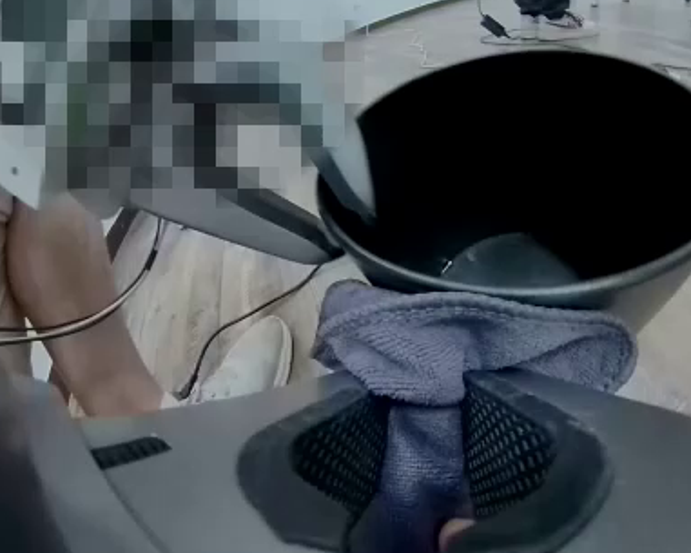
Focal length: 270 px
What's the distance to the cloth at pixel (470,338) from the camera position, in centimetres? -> 8.4 centimetres.
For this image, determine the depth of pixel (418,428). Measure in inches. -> 3.6 inches.
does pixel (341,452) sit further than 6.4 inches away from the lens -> No.
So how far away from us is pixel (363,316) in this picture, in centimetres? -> 8.9 centimetres.
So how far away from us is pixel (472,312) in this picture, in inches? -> 3.1 inches.
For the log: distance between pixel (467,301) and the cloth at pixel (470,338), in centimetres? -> 1.5 centimetres.
